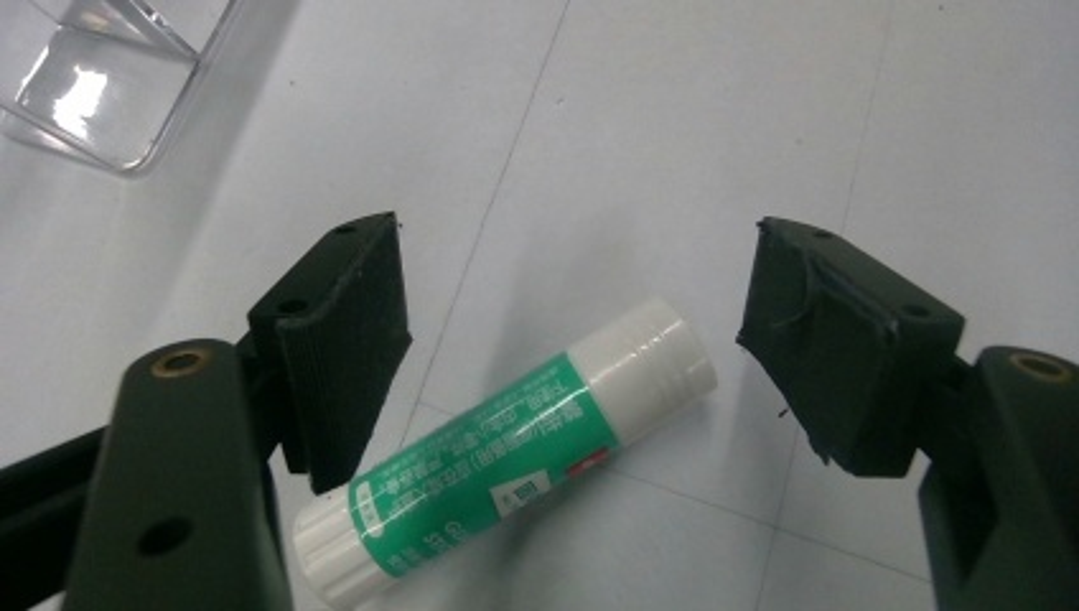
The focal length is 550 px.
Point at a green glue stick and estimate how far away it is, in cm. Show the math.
Location: (634, 372)
Opposite edges: (306, 572), (696, 337)
Apparent size = sqrt((696 - 306)^2 + (572 - 337)^2) = 455 px
Actual size: about 9.6 cm
Depth = focal length * actual size / apparent size = 550 * 9.6 / 455 = 11.6 cm
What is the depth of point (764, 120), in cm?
15.7
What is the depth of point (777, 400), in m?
0.14
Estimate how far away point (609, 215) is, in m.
0.15
